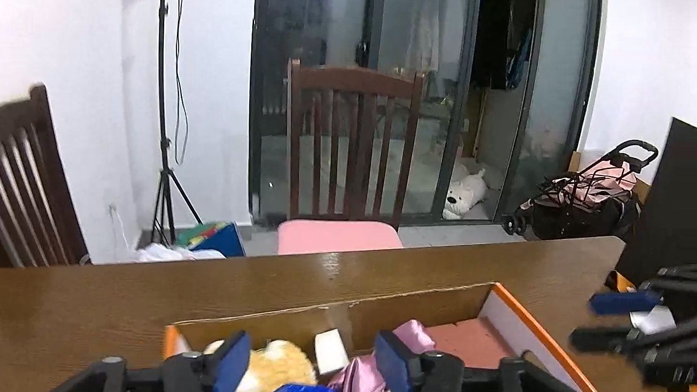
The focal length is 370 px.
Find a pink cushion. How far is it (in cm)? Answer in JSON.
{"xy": [297, 236], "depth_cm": 105.1}
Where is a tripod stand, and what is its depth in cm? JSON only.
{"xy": [164, 210], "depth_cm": 163.8}
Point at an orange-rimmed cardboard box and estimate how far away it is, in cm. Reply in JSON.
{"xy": [359, 318], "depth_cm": 32.9}
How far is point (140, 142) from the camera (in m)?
1.544
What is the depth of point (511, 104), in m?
2.496
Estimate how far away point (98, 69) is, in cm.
107.0
